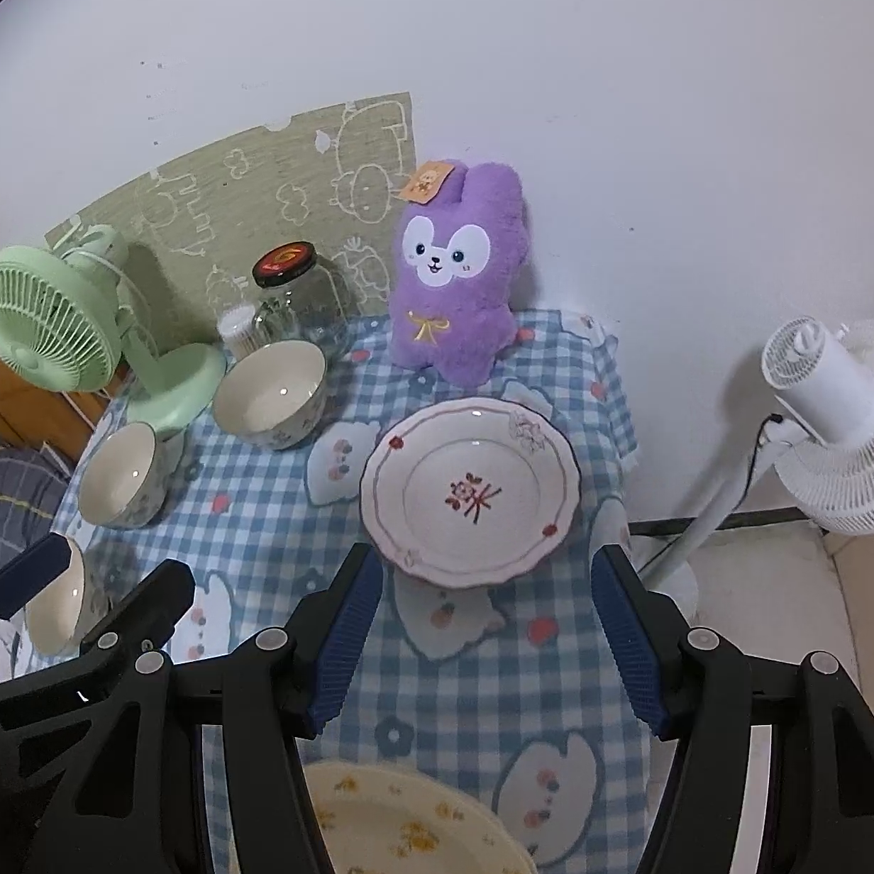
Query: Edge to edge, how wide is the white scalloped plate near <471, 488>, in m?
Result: Around 0.175 meters
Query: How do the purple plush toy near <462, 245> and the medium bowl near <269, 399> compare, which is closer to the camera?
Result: The purple plush toy
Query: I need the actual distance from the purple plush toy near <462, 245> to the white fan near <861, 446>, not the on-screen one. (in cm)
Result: Around 49.9 centimeters
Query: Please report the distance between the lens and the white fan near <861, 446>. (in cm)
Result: Around 37.4 centimeters
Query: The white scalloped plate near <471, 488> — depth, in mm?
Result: Around 372 millimeters
